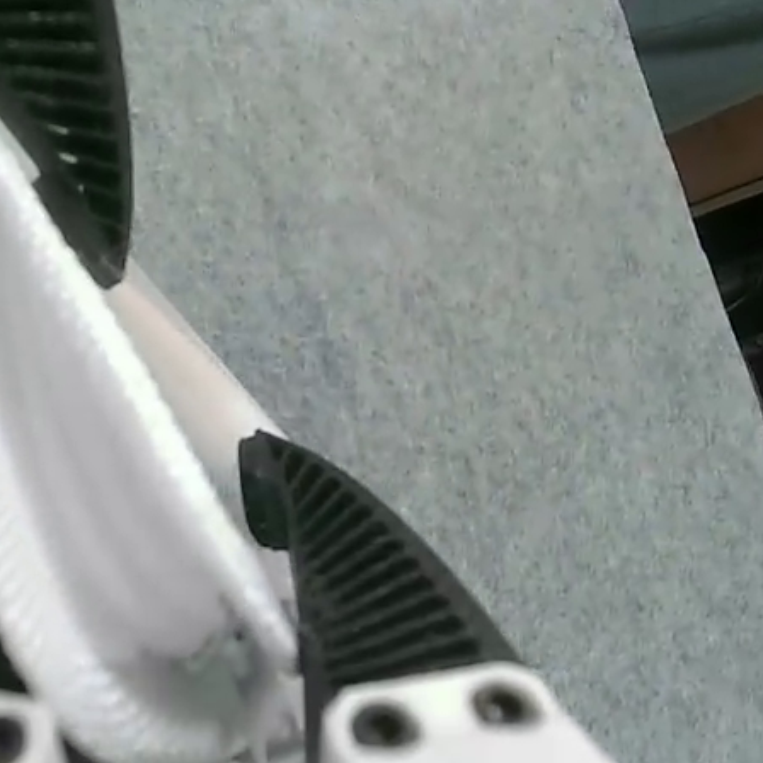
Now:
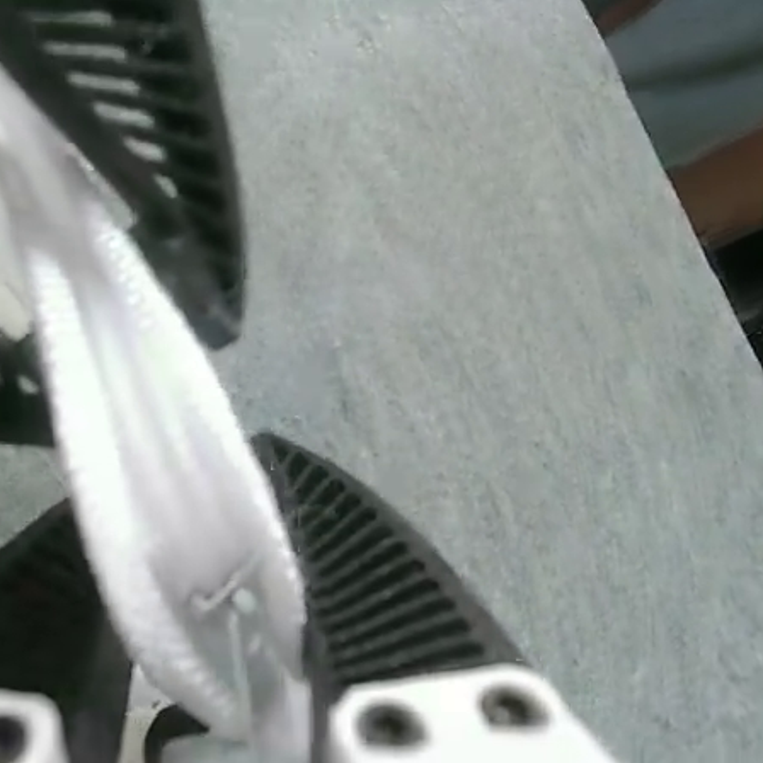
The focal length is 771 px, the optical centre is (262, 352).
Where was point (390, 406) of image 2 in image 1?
[372, 357]
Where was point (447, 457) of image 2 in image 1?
[424, 412]
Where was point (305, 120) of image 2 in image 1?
[301, 45]
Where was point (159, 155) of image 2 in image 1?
moved
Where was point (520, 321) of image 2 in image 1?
[507, 276]
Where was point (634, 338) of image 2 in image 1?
[617, 300]
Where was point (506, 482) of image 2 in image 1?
[482, 441]
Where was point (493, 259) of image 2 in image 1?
[484, 210]
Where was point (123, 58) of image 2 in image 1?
moved
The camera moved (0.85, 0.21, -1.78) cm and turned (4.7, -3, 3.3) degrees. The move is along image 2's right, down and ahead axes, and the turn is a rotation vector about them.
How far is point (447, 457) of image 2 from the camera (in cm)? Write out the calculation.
In image 1: (424, 412)
Lens distortion: small
Without the rotation = (424, 412) rotated by (-4.7, 3, -3.3) degrees = (474, 466)
Shift in x = 474 - 447 = 27 px
Pixels from centre = 474 - 262 = 212 px
Depth = (focal length * move right - pixels from centre * move ahead) / shift = (771 * 0.85 - 212 * (-1.78)) / 27 = (655.35 - (-377.36)) / 27 = 1032.71 / 27 = 38.2 cm
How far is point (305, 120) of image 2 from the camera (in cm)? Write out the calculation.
In image 1: (301, 45)
Lens distortion: small
Without the rotation = (301, 45) rotated by (-4.7, 3, -3.3) degrees = (324, 112)
Shift in x = 324 - 305 = 19 px
Pixels from centre = 324 - 262 = 62 px
Depth = (focal length * move right - pixels from centre * move ahead) / shift = (771 * 0.85 - 62 * (-1.78)) / 19 = (655.35 - (-110.36)) / 19 = 765.71 / 19 = 40.3 cm
